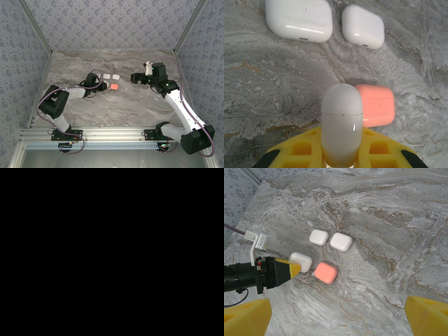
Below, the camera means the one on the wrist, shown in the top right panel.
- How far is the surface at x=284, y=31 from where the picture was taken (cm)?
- 11.4 cm
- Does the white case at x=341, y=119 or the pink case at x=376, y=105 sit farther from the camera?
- the pink case
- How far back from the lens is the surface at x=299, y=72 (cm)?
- 12.6 cm
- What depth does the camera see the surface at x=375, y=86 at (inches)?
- 5.7 in
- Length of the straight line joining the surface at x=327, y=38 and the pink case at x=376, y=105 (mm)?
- 81 mm
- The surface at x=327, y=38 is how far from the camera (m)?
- 0.133 m
